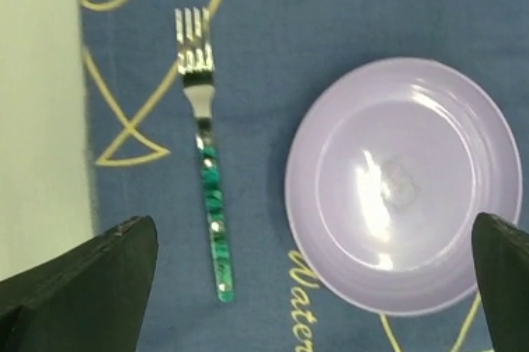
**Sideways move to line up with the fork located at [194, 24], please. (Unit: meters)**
Roughly 0.088 meters left.

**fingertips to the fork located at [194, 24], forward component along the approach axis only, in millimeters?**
About 253 millimeters along the axis.

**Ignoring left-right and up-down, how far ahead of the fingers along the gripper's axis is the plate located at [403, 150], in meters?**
0.212 meters in the pointing direction.

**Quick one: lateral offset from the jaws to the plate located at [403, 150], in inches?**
About 2.9 inches right.

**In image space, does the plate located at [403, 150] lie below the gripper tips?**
No.

